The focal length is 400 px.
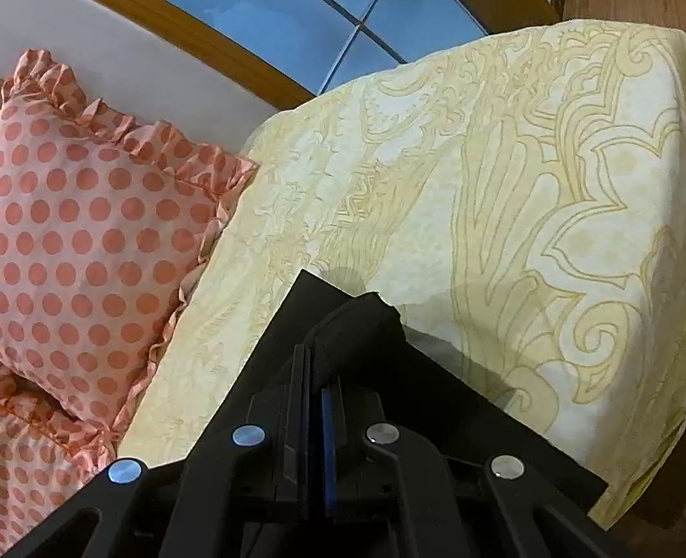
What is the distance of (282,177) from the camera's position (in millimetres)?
347

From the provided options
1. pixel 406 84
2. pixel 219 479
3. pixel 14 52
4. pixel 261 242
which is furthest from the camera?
pixel 14 52

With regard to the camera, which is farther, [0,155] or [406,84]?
[0,155]

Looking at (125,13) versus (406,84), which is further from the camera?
(125,13)

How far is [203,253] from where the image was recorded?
0.43 meters

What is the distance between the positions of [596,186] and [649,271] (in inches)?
1.44

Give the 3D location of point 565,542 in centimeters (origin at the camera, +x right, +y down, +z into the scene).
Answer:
(4.1, 4.8, 5.2)

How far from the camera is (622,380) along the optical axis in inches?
3.74

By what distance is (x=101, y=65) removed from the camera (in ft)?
1.57

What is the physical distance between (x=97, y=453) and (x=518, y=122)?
2.022 feet

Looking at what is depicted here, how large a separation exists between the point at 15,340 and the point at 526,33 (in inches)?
23.50

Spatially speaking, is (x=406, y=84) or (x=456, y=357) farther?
(x=406, y=84)

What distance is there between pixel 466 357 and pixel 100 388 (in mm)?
472

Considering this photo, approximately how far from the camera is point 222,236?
0.43 meters

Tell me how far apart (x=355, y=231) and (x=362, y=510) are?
0.17 metres

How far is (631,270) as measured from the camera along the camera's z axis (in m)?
0.10

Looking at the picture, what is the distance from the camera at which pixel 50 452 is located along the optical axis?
1.457 ft

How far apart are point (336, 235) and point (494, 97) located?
120 millimetres

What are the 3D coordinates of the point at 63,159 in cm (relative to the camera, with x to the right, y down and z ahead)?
(-32.9, -13.8, 37.4)

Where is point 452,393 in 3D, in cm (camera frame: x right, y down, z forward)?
(3.6, 3.7, 12.2)

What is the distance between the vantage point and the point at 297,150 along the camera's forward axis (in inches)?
13.89

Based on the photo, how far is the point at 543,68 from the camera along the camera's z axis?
6.02 inches

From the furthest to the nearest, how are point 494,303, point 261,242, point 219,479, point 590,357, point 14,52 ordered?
point 14,52 > point 261,242 > point 494,303 > point 590,357 > point 219,479
